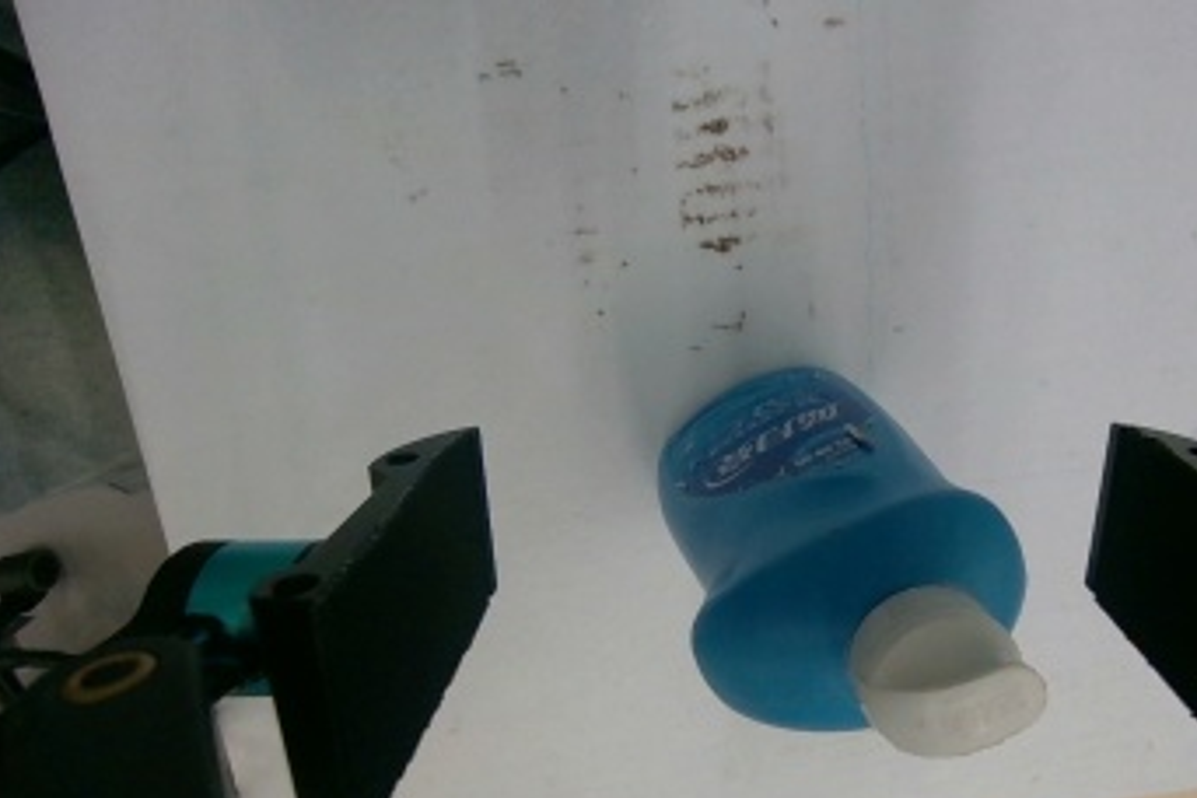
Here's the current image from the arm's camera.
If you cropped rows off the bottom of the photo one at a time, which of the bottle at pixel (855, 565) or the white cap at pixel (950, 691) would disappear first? the white cap
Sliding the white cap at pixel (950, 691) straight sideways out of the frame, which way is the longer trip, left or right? left
